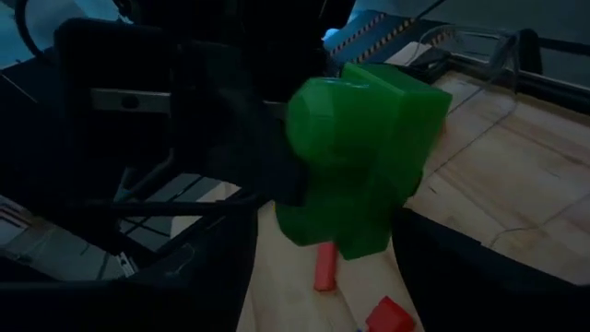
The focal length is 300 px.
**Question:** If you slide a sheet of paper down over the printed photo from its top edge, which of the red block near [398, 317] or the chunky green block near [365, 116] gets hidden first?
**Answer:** the chunky green block

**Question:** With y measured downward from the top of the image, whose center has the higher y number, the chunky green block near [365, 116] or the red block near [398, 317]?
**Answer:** the red block

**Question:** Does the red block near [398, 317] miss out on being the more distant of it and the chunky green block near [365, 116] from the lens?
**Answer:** no

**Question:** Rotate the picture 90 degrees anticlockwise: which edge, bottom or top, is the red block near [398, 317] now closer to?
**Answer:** top

